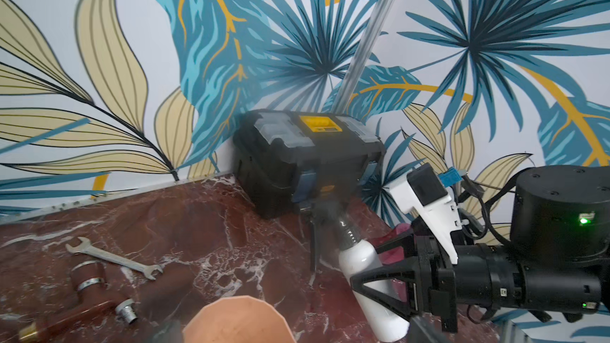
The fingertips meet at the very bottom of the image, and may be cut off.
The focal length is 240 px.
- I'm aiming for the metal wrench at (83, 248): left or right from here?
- left
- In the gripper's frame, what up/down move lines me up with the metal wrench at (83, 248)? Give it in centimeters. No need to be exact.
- down by 16 centimeters
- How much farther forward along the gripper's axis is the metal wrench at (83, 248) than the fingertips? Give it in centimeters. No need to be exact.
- approximately 24 centimeters
